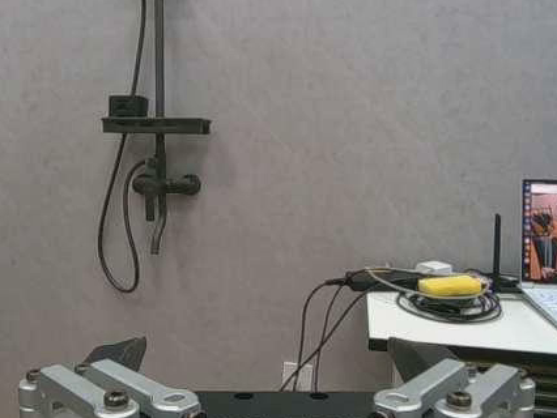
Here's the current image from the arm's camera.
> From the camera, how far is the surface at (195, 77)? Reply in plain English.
It's about 1.41 metres away.
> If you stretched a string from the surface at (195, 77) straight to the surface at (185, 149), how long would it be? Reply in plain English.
My estimate is 0.20 metres.
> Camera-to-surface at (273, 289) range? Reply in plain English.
It's 1.46 metres away.
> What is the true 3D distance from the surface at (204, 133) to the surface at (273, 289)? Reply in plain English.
Approximately 0.48 metres.
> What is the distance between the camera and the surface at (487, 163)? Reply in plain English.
I'd estimate 1.33 metres.
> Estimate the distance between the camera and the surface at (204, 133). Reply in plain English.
The camera is 1.35 metres from the surface at (204, 133).
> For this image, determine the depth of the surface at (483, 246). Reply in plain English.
Depth: 1.36 metres.
